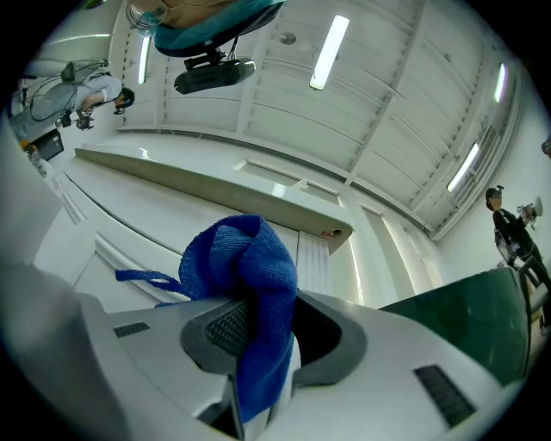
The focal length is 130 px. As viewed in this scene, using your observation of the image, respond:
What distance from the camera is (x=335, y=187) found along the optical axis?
202.6 centimetres

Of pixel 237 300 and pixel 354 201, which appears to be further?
pixel 354 201

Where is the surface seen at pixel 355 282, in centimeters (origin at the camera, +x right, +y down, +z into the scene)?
(70.7, 50.1, 99.3)

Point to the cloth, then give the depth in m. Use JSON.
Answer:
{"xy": [274, 300], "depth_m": 0.088}

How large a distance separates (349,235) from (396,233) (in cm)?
247.1

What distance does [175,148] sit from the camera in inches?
56.74

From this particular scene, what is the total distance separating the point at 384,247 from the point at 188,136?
374.0 centimetres

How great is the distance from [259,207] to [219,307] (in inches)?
5.58

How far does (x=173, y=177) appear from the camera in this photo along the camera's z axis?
0.174 m

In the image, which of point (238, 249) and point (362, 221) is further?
point (362, 221)

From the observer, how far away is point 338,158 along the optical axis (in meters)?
1.922

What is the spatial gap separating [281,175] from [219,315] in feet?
6.781

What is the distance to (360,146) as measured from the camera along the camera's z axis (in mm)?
1704

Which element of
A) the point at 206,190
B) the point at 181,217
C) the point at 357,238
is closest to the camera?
the point at 181,217

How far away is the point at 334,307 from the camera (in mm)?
68

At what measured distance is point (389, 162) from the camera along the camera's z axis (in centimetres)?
175.8

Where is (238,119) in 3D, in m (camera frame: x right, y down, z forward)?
(-0.575, -1.691, 1.699)

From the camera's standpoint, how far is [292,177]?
76.44 inches
